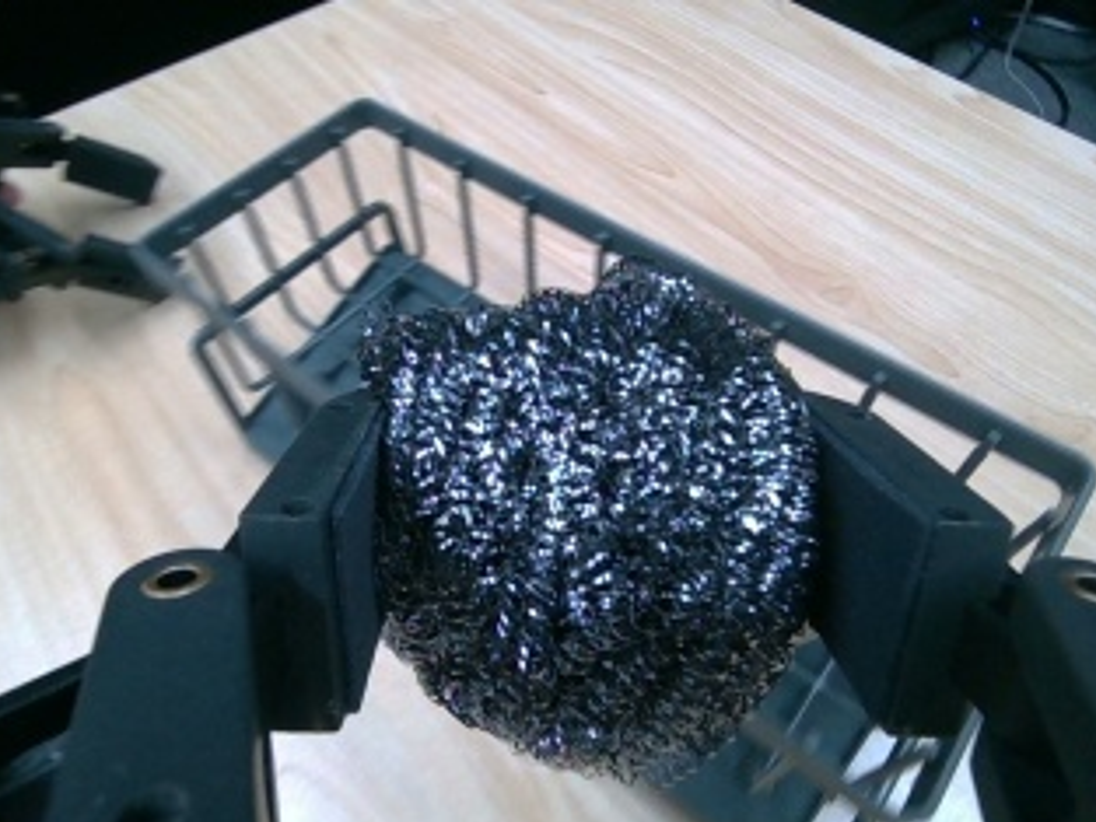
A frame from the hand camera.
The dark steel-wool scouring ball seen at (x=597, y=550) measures 4.9 cm across.
